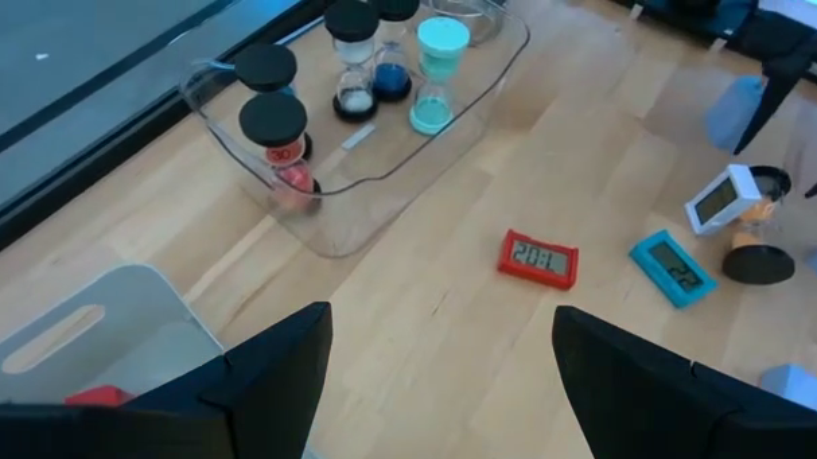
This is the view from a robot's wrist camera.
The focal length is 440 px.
Query: Horizontally in the photo, is the path from the blue timer near <681, 277> to the sand timer near <356, 42> to the right or to the left?
Result: left
Query: Would the red clock be too far away for the gripper fingertips to reach if they can move at most 20 inches in a straight line?
Result: no
Query: Suppose the gripper extends 18 inches forward. Do the fingertips end up beyond the point level with the blue timer near <681, 277>?
Result: yes
Query: Picture-wise, is the red clock up or down from the sand timer near <356, 42>?
Result: down
Query: In the picture, does the path from the blue timer near <681, 277> to the sand timer near <356, 42> go down or up?
Result: up
